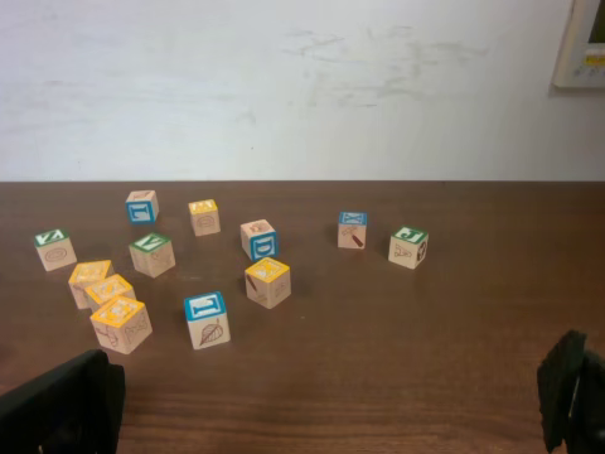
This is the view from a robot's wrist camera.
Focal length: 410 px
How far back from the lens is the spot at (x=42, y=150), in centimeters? 61.7 cm, roughly.
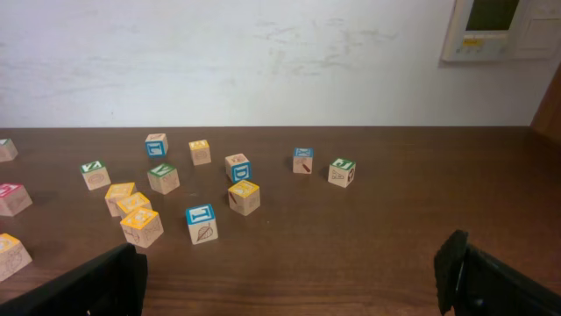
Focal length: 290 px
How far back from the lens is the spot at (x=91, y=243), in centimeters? 32.9 cm, roughly.
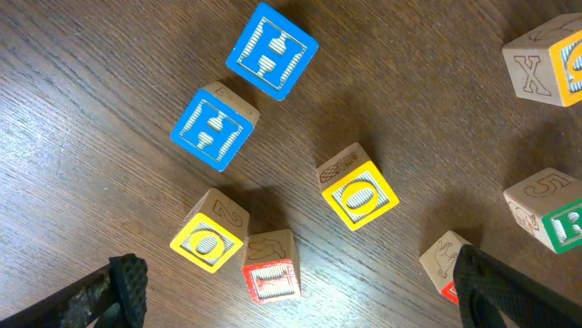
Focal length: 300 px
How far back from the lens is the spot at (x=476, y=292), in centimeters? 7.6 cm, roughly.
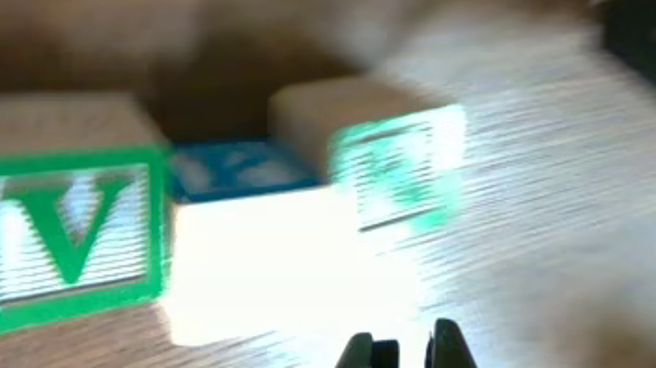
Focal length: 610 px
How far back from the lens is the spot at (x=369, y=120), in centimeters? 12.5 cm, roughly.
